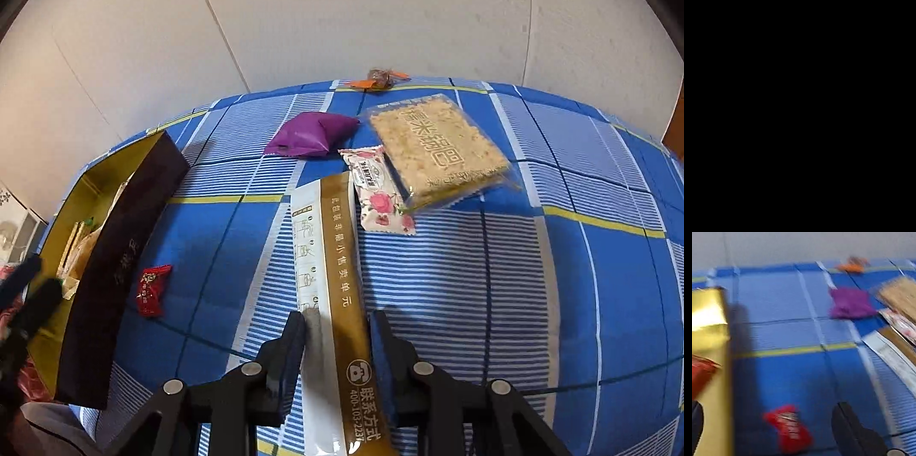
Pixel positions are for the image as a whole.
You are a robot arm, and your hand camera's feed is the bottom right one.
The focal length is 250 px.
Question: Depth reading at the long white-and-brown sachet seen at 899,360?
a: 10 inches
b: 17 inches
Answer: a

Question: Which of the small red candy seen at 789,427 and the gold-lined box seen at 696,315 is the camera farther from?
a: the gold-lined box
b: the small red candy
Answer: a

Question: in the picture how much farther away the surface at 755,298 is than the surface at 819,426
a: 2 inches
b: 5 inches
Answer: b

